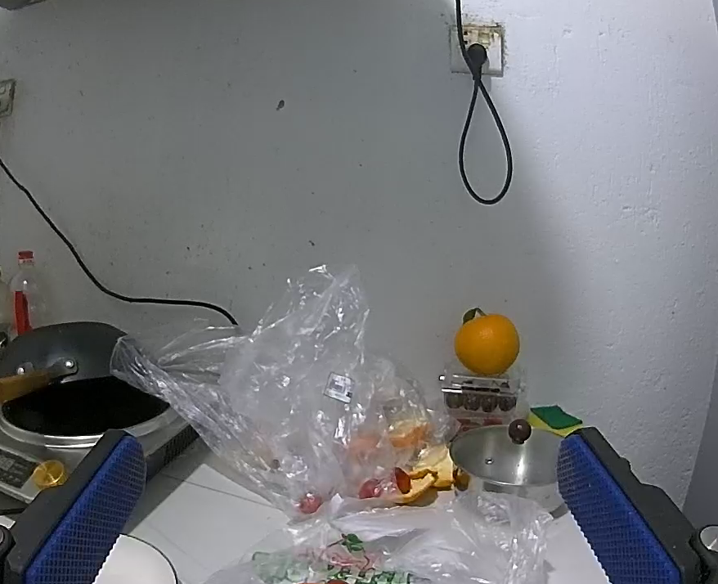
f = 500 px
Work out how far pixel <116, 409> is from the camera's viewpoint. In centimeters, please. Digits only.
59.8
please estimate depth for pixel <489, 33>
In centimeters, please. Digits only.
75.5
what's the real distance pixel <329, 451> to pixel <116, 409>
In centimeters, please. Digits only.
28.9
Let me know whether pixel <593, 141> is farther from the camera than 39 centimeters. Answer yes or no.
Yes
